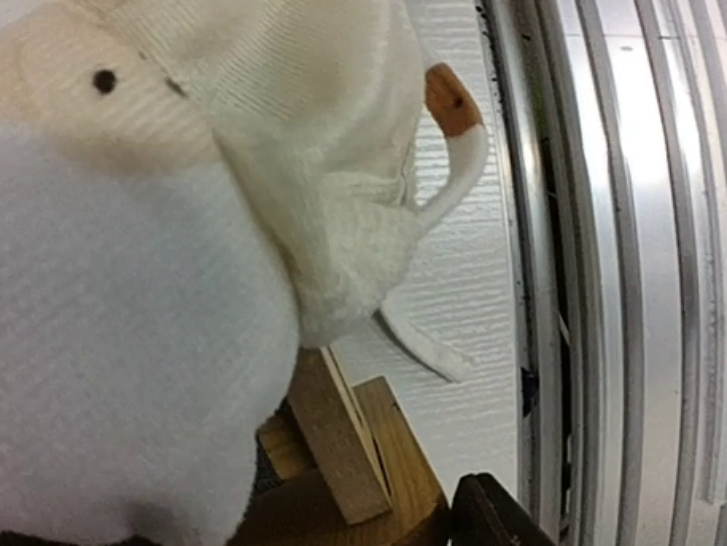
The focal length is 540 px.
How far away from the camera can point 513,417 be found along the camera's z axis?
0.20 meters

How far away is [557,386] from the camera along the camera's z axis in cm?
20.4

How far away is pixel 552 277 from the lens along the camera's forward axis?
201 mm

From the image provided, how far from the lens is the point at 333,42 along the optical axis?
65 mm

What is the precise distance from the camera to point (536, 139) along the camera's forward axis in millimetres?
197

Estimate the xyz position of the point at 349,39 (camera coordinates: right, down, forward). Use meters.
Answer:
(-0.001, -0.030, 0.065)

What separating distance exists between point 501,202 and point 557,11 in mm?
80

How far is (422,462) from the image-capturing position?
0.347 feet

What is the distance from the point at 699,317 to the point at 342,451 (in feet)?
0.58

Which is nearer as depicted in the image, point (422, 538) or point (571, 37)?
point (422, 538)

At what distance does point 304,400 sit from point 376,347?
0.11 metres

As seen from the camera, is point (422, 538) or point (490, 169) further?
point (490, 169)

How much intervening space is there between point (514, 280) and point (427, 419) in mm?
62

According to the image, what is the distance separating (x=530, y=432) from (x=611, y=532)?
0.208ft

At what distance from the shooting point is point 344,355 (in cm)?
19.7

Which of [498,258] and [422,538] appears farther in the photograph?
[498,258]

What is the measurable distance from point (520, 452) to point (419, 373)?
0.184ft

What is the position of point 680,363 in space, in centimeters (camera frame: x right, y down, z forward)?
(13.1, 3.9, 19.6)

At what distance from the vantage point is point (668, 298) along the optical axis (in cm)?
19.4

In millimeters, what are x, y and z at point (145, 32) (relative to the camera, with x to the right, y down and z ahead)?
(-27, -30, 59)

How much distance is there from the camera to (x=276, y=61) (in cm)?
6.5
